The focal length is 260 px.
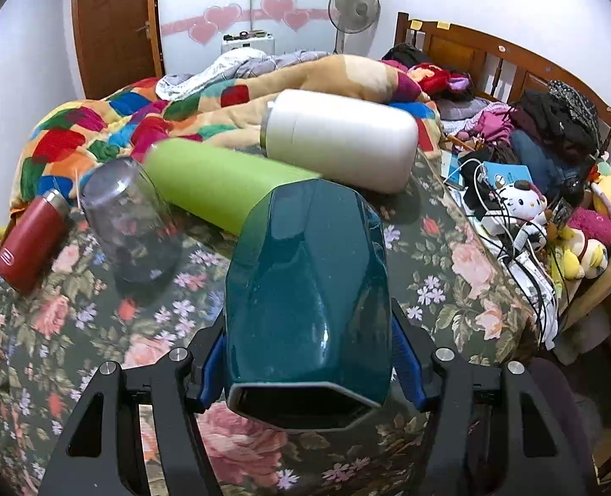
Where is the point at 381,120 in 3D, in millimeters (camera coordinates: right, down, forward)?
(63, -107, 193)

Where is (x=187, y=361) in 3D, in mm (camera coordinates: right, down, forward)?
(-37, 36, 70)

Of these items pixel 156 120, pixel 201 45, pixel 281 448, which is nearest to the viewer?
pixel 281 448

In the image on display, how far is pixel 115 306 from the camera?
0.17 metres

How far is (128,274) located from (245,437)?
0.15 metres

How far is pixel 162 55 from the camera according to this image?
132.1 cm

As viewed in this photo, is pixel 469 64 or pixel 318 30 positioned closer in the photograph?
pixel 469 64

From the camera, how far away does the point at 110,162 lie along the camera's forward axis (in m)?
0.15

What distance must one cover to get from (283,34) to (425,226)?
7.013 feet

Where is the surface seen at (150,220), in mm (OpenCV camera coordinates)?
(-116, -20, 168)

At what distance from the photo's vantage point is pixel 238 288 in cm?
7.9

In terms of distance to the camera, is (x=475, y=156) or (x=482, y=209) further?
(x=475, y=156)

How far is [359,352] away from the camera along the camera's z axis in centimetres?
6.4

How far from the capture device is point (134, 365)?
14.2 cm

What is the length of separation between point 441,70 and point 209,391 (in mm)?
1173

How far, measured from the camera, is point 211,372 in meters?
0.07

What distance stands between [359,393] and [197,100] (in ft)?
2.53

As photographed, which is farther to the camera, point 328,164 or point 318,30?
point 318,30

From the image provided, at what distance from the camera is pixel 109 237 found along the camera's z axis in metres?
0.15

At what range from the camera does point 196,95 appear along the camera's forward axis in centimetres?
61.0

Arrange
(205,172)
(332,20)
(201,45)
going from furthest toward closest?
(201,45), (332,20), (205,172)

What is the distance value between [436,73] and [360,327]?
1.10m

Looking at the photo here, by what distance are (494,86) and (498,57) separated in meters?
0.16
